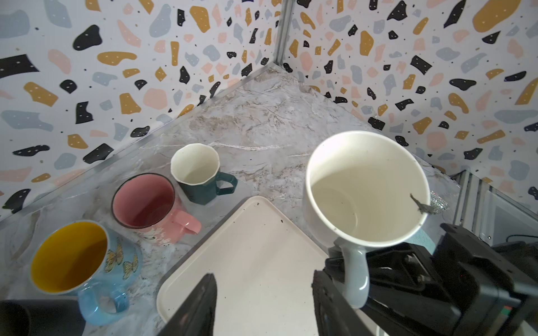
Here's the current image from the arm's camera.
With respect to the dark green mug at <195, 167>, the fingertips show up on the right side of the frame.
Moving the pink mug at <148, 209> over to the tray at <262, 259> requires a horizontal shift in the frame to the right.
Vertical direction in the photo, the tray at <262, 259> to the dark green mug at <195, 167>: up.
